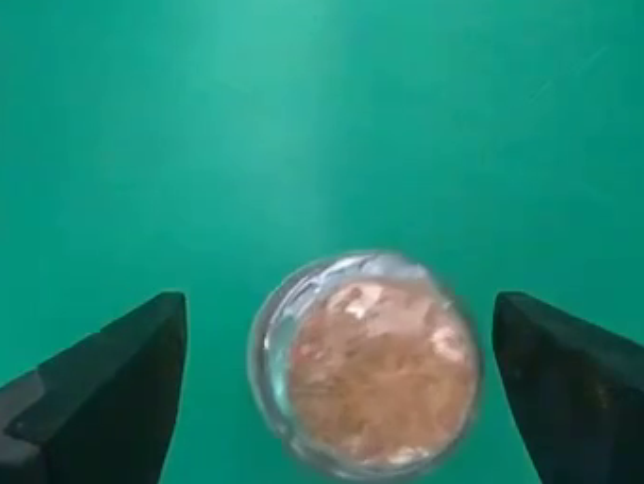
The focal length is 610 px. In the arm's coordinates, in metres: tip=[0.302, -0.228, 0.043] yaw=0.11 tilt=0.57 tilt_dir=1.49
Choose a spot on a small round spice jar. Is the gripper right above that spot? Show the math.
Small round spice jar: at (367, 365)
Where the gripper would land: (343, 316)
Offset right in the picture ≈ 0.001 m
Offset up in the picture ≈ -0.008 m
Picture right, in the arm's axes = (cos(yaw), sin(yaw)) = (cos(0.11), sin(0.11)) = (0.994, 0.110)
Picture up, in the arm's axes = (-sin(yaw), cos(yaw)) = (-0.110, 0.994)
Move = offset right * picture right + offset up * picture up = 0.001 * (0.994, 0.110) + (-0.008) * (-0.110, 0.994) = (0.002, -0.008) m
Target = tip + move = (0.302, -0.228) + (0.002, -0.008) = (0.304, -0.236) m
Length of the move = sqrt(0.002^2 + (-0.008)^2) = 0.008 m
Lined up (within 0.02 m)? 0.008 < 0.02, so yes
